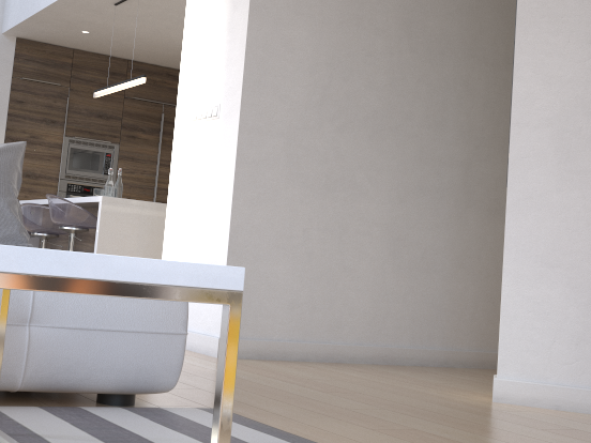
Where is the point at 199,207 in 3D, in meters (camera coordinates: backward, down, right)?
(-5.09, -0.08, -0.52)

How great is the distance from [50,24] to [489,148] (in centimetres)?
445

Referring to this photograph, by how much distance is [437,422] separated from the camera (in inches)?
129

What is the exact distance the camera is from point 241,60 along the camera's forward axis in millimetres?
4870

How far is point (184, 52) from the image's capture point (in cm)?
545

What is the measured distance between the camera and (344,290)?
17.0 ft

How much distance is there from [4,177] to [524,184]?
2134 millimetres

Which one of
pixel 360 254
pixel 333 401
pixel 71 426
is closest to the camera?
pixel 71 426

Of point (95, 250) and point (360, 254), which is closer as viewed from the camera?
point (360, 254)

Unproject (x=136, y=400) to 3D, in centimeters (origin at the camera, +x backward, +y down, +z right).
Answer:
(-303, 57, -51)

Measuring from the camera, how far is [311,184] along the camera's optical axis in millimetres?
5074

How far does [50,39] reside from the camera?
8963 millimetres

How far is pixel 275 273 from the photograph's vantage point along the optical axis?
495 cm

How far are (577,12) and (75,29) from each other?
552 cm

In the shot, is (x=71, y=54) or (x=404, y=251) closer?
(x=404, y=251)

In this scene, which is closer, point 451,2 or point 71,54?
point 451,2

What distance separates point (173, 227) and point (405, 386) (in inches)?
66.9

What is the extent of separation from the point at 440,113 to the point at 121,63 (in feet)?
16.1

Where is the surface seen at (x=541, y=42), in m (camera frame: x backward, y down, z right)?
(-4.11, -0.77, 1.04)

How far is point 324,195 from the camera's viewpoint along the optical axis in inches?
202

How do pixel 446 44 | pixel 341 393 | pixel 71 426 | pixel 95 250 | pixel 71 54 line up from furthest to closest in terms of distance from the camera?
pixel 71 54, pixel 95 250, pixel 446 44, pixel 341 393, pixel 71 426

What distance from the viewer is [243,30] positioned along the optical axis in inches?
192

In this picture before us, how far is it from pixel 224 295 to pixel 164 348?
1.61 meters
